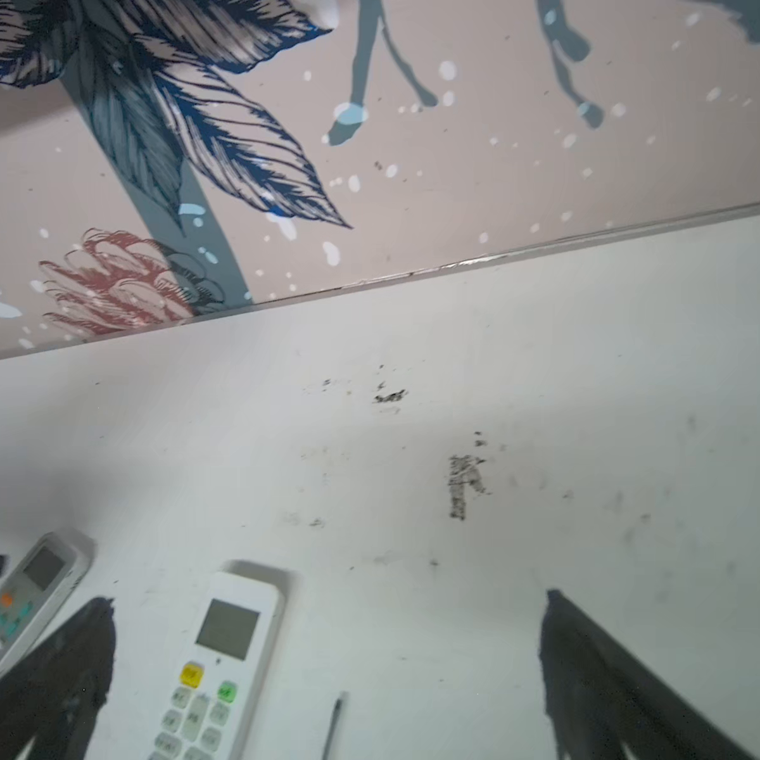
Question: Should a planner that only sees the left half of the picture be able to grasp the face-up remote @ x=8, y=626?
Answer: Yes.

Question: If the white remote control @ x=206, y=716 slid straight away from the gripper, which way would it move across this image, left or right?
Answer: Left.

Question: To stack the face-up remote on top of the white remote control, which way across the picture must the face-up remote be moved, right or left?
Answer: Right.

